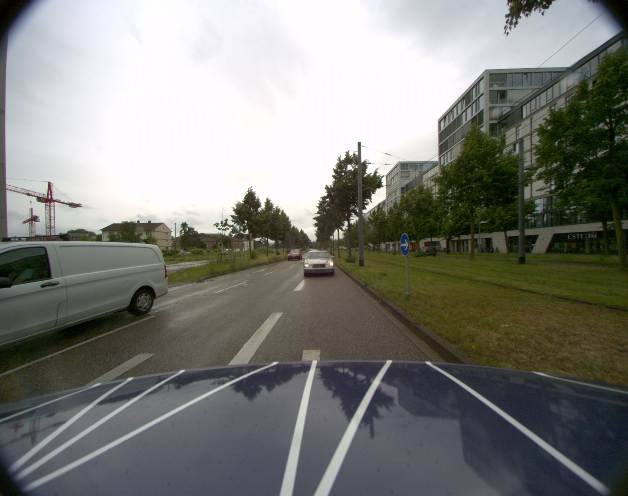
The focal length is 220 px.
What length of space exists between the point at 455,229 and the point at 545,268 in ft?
88.1

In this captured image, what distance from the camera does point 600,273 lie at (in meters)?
10.8

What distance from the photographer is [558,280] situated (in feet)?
29.3

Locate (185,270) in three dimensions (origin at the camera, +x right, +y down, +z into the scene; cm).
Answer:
(-923, 144, 1565)

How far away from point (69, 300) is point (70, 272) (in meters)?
0.52

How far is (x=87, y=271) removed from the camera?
176 inches

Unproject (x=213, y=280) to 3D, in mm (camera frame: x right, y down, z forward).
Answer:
(-6186, 1786, 13342)

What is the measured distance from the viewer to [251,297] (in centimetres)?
787

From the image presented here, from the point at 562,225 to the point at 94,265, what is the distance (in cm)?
5375

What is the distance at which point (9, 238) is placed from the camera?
1441 cm

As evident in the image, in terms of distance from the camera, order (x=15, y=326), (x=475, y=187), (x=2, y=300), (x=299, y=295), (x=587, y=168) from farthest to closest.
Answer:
(x=475, y=187) > (x=587, y=168) > (x=299, y=295) > (x=15, y=326) > (x=2, y=300)

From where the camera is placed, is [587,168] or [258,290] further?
[587,168]

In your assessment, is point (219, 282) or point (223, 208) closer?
point (219, 282)

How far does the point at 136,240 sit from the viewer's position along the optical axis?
70.7 meters

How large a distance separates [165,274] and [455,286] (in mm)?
9805

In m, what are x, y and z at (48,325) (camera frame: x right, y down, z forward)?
(-4.52, 1.27, 3.74)

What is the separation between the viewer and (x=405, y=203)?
2943 centimetres

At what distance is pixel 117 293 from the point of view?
4957mm

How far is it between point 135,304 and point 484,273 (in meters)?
14.6

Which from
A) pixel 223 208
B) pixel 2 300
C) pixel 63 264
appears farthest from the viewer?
pixel 223 208

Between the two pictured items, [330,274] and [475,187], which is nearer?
[330,274]

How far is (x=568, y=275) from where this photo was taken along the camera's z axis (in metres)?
10.8

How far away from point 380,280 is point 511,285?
4.55m
